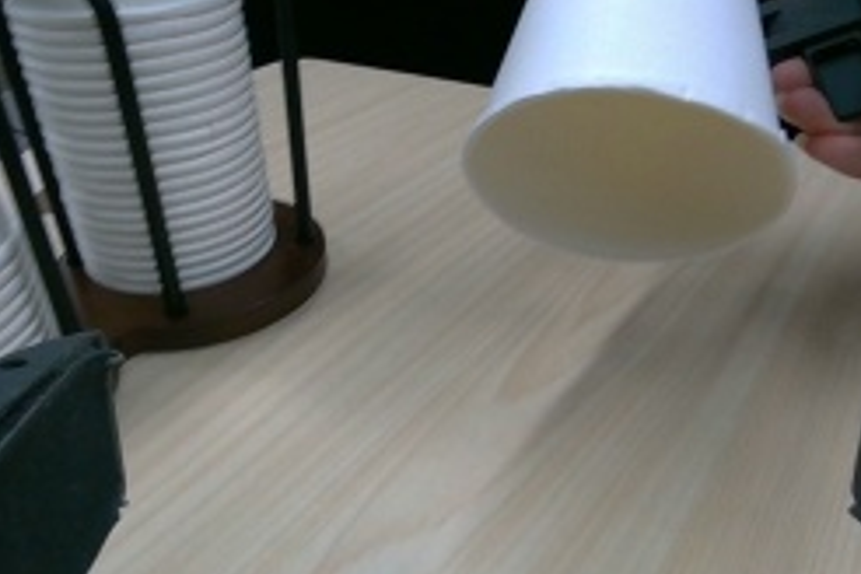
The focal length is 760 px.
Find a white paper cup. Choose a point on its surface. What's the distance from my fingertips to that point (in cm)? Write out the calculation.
Where the fingertips would meet: pixel (496, 341), depth ≈ 11.2 cm
White paper cup: pixel (631, 162), depth ≈ 17.9 cm
Forward = object depth - fingertip depth = 17.9 - 11.2 = 6.7 cm
Right of the fingertips ≈ 3.8 cm
Down from the fingertips ≈ -3.8 cm
Straight-line distance = sqrt(forward^2 + right^2 + down^2) = sqrt(6.7^2 + 3.8^2 + (-3.8)^2) = 8.6 cm
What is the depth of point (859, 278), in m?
0.294
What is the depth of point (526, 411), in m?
0.233
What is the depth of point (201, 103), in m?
0.247
